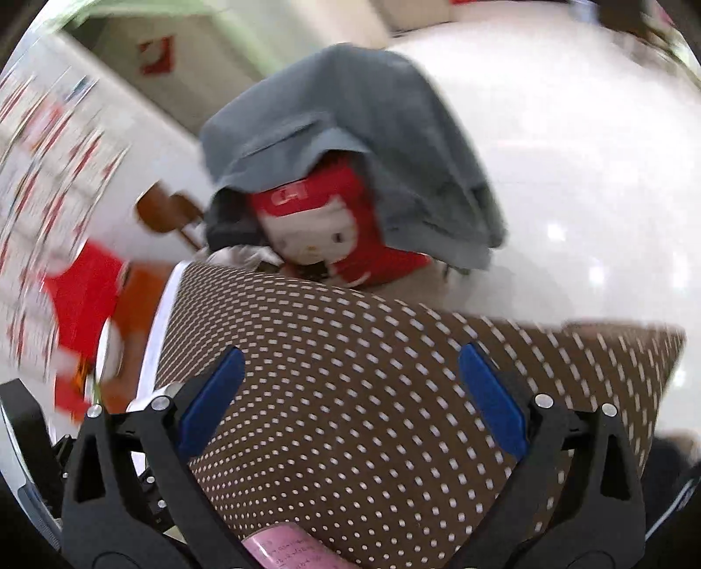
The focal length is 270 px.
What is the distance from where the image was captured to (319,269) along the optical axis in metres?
0.582

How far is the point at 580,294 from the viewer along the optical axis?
592mm

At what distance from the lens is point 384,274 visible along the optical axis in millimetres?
575

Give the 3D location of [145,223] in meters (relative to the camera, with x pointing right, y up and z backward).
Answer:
(-0.792, 0.176, -0.801)

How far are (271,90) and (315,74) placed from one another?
0.310ft

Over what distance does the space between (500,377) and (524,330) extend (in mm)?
65

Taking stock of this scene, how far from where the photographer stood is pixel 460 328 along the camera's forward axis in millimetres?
148

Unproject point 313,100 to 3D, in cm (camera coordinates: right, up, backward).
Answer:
(-5.5, 24.0, -32.6)

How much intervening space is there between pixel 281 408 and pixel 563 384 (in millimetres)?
194

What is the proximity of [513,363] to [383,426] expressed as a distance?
8.6 cm

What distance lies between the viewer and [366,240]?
49.7 centimetres

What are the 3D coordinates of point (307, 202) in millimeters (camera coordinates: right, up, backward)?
(-78, 118, -459)

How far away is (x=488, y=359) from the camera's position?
9.2 cm

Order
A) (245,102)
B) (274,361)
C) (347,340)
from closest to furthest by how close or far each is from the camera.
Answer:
(347,340) → (274,361) → (245,102)

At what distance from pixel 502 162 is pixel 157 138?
1.531 meters

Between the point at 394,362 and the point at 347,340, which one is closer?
the point at 394,362

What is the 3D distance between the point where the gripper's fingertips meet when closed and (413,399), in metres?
0.056

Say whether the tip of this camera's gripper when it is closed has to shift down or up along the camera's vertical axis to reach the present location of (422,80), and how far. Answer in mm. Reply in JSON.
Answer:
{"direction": "up", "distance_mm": 261}

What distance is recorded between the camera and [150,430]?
1.98 inches

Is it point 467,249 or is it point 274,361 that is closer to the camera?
point 274,361

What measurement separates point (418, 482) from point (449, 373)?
72 millimetres

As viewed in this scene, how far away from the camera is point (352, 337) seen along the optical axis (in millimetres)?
181

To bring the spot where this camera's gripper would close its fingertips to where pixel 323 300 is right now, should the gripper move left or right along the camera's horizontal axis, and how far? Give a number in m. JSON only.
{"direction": "left", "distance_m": 0.023}

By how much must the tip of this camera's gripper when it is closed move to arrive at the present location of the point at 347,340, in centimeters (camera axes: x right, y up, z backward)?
(-0.4, -1.2, -5.3)

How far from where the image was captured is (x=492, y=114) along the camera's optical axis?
1030 mm

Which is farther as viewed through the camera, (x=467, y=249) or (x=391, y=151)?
(x=467, y=249)

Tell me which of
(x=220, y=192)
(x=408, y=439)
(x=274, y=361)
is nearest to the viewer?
(x=408, y=439)
